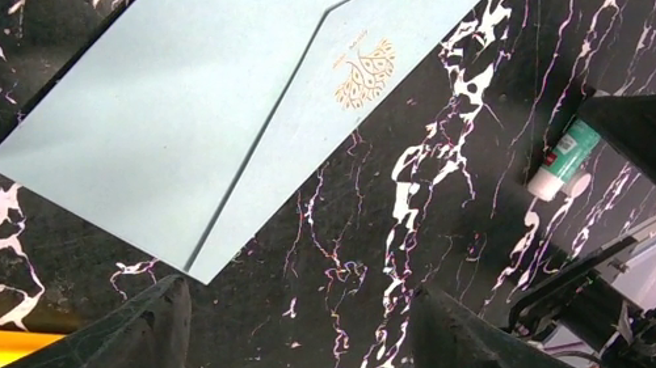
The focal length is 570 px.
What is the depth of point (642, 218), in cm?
59.4
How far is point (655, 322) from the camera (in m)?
0.515
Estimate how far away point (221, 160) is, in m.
0.215
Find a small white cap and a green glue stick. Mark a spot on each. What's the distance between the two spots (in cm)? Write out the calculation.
Small white cap: at (546, 185), depth ≈ 37.9 cm
Green glue stick: at (576, 143), depth ≈ 36.8 cm
Offset across the image ≈ 3.1 cm
Depth offset = 37.9 − 36.8 = 1.1 cm
Straight-line distance = √(offset across the image² + depth offset²) = √(3.1² + 1.1²) = 3.3 cm
